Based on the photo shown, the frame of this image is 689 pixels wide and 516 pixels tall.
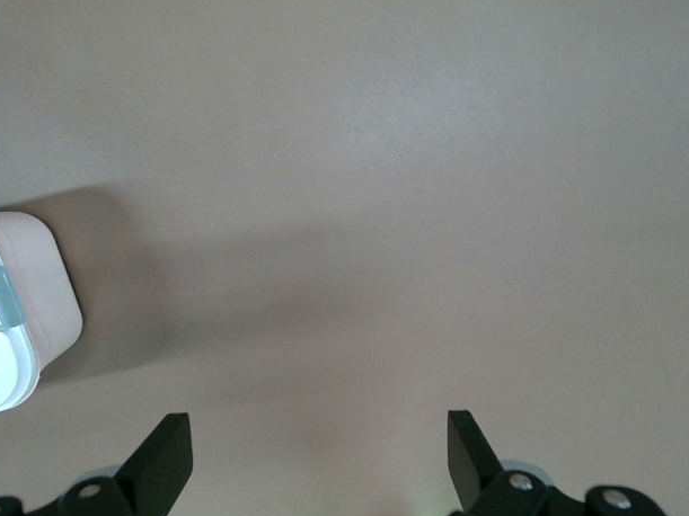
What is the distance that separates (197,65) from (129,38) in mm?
88

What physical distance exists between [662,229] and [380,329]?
396 mm

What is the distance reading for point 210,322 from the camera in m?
0.609

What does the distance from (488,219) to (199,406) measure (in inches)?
19.23

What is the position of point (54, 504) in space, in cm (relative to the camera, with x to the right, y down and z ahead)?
(-6.9, 5.9, 10.4)

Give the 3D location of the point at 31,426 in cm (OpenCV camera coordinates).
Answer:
(-47.0, 25.3, 65.1)

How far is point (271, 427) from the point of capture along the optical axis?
643 mm

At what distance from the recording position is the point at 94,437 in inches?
25.71

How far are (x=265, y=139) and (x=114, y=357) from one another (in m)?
0.379

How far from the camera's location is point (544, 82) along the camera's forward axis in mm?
532

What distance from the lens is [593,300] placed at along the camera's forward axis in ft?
1.935

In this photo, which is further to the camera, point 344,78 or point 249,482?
point 249,482

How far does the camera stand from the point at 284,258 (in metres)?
0.587

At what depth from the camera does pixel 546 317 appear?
1.958ft

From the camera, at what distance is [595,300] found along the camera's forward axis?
590 millimetres

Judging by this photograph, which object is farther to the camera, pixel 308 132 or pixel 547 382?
pixel 547 382

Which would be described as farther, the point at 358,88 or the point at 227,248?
the point at 227,248

